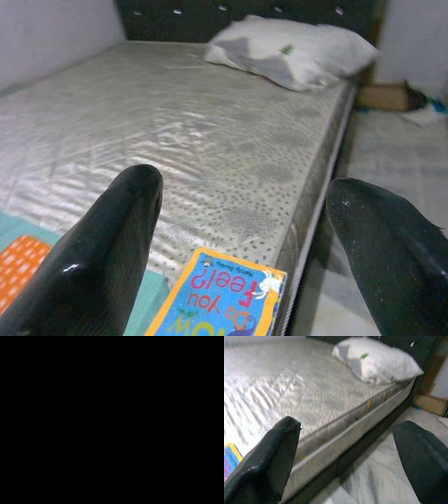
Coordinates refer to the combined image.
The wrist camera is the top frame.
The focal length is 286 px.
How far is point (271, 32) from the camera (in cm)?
108.3
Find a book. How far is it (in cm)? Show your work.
Location: (225, 294)
Edge pixels: (171, 290), (273, 320)
Size in pixels = √((273 - 171)² + (320 - 290)²) = 106 px
Actual size ≈ 17.0 cm
Depth = focal length · actual size / size in pixels = 286 · 17.0 / 106 = 45.9 cm
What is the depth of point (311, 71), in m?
0.971
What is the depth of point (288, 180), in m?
0.660
